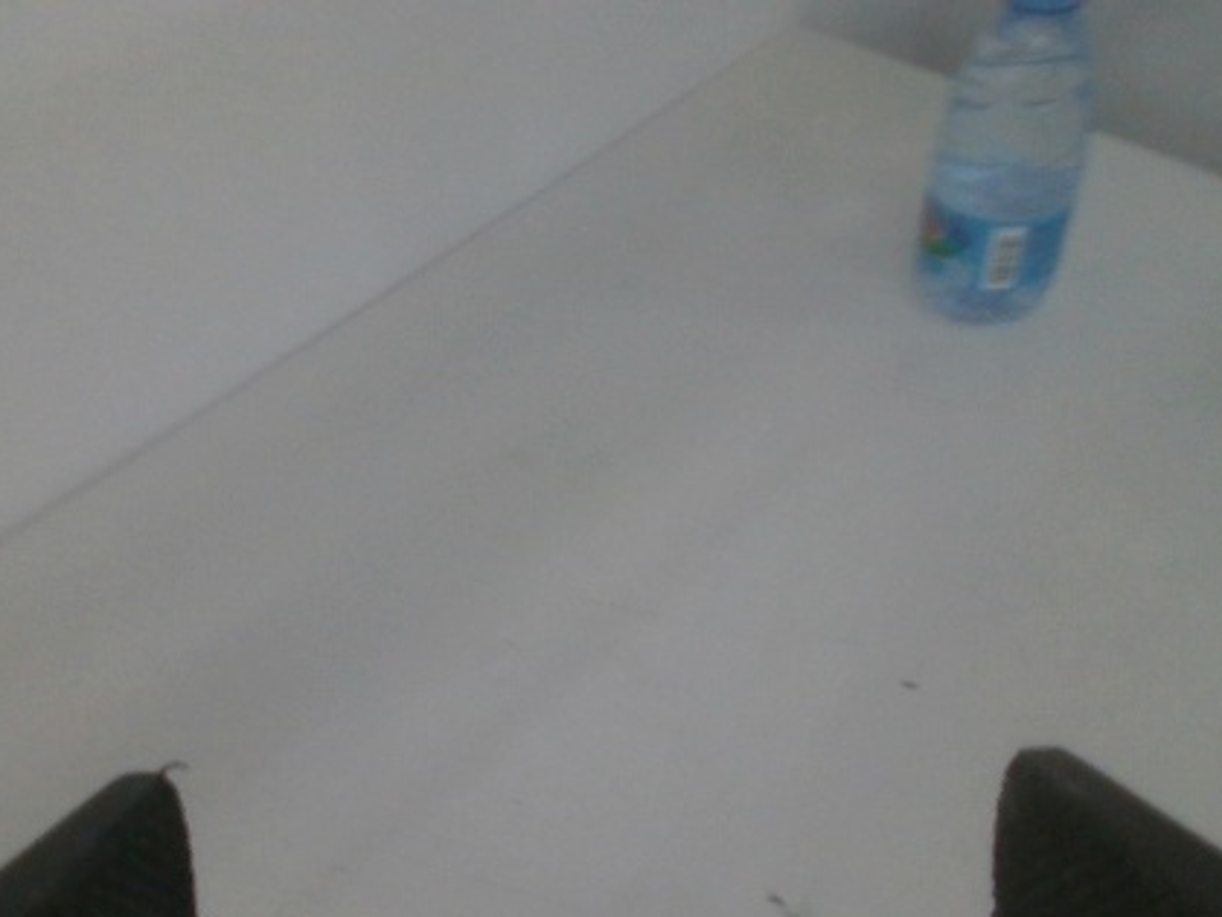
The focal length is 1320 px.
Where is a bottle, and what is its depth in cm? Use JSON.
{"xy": [999, 176], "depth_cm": 55.6}
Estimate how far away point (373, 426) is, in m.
0.649
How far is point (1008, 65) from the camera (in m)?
0.530
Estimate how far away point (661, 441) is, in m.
0.612
